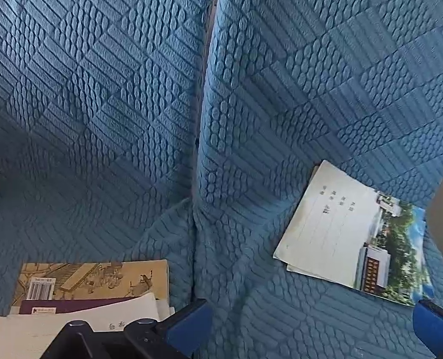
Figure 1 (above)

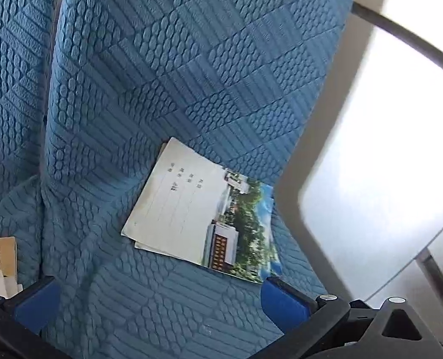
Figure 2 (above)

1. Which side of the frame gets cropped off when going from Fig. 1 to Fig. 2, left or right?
Left.
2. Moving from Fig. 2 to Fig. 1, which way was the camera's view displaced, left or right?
Left.
